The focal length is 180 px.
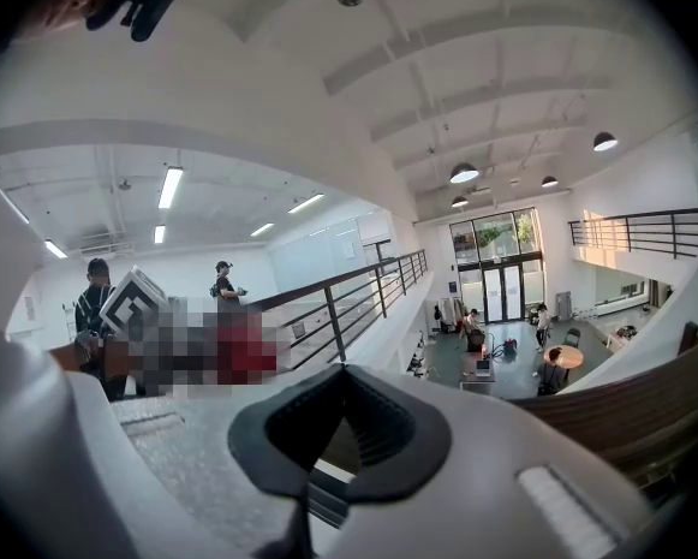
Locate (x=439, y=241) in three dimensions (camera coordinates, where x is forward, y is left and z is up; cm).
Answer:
(654.6, -349.3, 148.0)

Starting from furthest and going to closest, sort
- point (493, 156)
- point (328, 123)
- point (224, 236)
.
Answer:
point (224, 236)
point (493, 156)
point (328, 123)

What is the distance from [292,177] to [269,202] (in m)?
1.41

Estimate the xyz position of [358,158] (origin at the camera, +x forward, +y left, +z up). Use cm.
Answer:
(262.5, -16.4, 197.9)

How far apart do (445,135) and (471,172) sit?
5.779 ft

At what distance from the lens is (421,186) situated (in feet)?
19.23

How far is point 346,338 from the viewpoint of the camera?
202.4 centimetres

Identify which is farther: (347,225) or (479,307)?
(479,307)

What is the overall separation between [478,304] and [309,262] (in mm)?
6696

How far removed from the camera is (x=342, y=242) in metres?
5.19

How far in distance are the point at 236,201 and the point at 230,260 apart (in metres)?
2.27

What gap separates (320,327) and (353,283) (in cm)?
371.5

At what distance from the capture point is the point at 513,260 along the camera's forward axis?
5.46 m

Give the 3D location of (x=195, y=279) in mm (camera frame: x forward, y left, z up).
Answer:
(4734, 4893, -18)

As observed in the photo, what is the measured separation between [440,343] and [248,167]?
25.810 feet

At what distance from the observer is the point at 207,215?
4509 mm

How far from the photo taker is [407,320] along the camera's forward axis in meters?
3.08

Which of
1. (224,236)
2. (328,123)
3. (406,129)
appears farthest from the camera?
(224,236)

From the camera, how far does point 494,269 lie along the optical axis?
5.88 m

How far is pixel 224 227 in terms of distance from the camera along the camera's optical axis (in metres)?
5.41

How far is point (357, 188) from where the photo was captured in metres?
2.54

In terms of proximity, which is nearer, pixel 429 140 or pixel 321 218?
pixel 429 140

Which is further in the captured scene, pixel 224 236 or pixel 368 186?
pixel 224 236
